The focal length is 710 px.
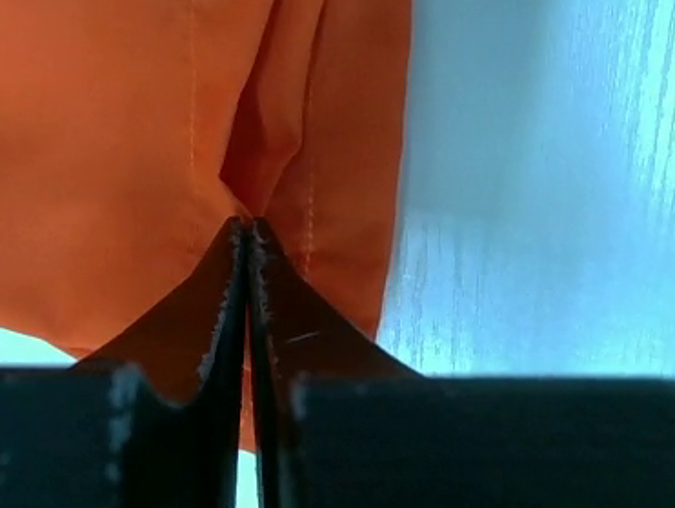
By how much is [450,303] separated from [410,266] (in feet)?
0.043

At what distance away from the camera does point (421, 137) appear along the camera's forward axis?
152 millimetres

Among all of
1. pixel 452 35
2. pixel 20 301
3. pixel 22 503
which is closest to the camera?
pixel 22 503

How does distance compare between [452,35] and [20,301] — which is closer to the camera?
[452,35]

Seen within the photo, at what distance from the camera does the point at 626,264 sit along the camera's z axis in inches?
6.20

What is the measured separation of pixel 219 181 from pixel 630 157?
0.084 m

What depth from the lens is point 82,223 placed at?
0.581 ft

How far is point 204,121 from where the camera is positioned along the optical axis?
156mm

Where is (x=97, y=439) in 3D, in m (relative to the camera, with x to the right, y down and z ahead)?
(-0.011, 0.008, 0.033)

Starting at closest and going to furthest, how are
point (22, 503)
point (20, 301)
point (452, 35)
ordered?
point (22, 503) < point (452, 35) < point (20, 301)

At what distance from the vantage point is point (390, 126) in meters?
0.152

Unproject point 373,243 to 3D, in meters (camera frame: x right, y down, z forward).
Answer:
(0.008, -0.004, 0.164)

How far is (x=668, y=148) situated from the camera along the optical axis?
0.142m

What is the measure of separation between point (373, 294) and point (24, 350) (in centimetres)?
12.6

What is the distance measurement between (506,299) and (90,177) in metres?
0.104

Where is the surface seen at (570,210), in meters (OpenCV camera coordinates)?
(0.048, -0.010, 0.154)

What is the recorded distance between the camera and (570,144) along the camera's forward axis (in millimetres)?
146

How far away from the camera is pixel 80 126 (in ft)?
0.542

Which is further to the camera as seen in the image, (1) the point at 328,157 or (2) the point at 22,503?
(1) the point at 328,157

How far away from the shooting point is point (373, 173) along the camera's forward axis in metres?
0.157

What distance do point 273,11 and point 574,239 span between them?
0.260 feet

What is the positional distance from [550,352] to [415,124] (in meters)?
0.064

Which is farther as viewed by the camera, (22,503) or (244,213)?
(244,213)
